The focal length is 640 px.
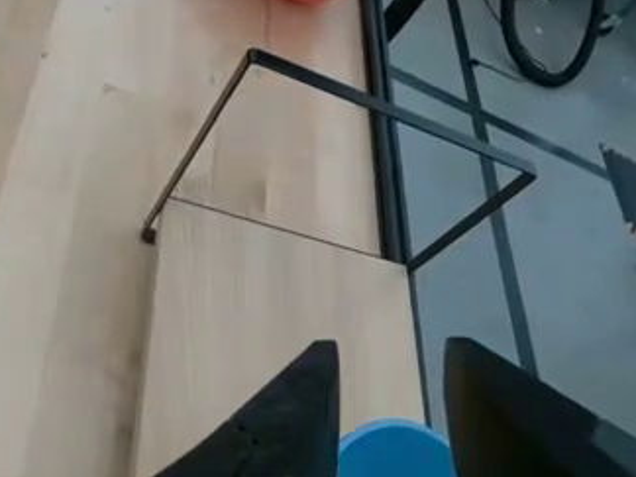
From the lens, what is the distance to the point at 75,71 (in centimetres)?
48.3

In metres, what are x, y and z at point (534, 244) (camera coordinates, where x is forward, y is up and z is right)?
(2.118, -0.021, 0.730)

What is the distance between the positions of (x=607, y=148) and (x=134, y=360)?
2.735 metres

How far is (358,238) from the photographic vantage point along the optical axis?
1.824ft

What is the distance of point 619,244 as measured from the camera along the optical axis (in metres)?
2.392

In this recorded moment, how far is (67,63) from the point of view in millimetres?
483

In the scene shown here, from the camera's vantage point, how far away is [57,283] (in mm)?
399

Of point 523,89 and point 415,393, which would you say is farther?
point 523,89

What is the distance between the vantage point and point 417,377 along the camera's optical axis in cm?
45.7

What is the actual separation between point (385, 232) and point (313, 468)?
0.500m

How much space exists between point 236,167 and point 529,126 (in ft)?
7.134

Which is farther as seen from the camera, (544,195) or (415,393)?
(544,195)

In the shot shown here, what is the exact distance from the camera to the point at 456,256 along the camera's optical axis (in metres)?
1.890

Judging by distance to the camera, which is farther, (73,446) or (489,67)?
(489,67)

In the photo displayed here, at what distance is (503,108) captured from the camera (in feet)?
7.984

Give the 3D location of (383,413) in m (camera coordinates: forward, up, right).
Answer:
(0.425, -0.118, 0.045)

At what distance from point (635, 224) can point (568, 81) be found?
0.715 m

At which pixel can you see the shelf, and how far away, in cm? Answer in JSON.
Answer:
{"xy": [267, 330], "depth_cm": 41.0}
